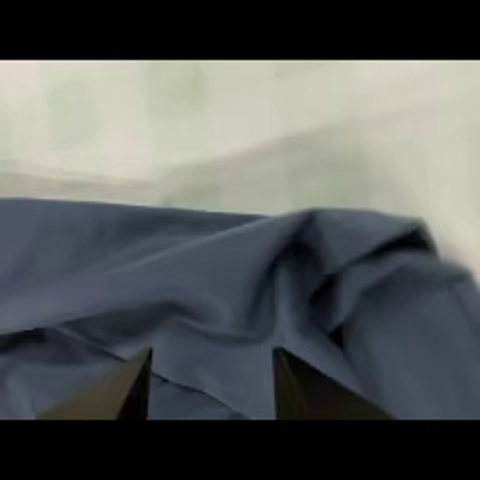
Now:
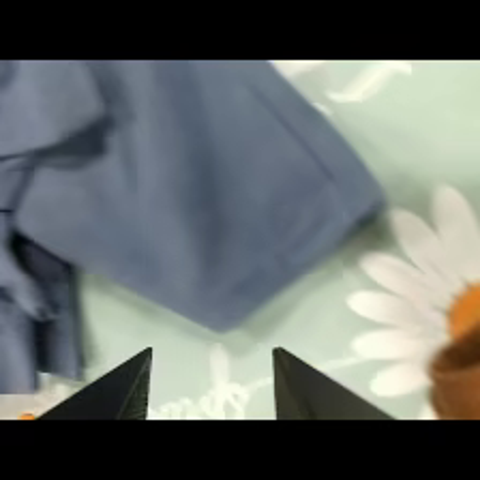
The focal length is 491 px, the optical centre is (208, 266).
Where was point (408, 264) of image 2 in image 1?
out of view
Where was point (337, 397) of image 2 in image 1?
on the gripper
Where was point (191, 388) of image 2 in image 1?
out of view
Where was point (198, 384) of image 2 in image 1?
out of view
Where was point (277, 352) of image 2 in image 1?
on the gripper
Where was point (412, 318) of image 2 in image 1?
out of view
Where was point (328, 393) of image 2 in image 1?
on the gripper
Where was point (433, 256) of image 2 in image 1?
out of view
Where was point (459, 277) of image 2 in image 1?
out of view
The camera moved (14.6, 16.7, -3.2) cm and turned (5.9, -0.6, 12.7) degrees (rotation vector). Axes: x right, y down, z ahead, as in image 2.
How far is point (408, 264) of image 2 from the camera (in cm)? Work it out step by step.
Same point in image 1: out of view, so can't triangulate
Depth by eye ≈ 20.8 cm
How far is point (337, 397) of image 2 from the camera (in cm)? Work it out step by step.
Same point in image 1: it moves with the camera, so can't triangulate
Depth by eye ≈ 14.5 cm
